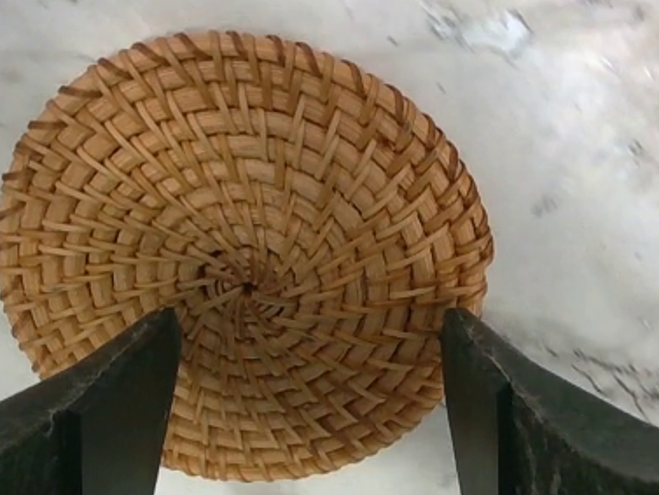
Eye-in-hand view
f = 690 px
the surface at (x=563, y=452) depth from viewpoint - 7.2 centimetres
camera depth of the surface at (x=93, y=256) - 14.6 centimetres
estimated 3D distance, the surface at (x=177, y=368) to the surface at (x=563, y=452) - 8.7 centimetres
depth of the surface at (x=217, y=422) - 15.8 centimetres
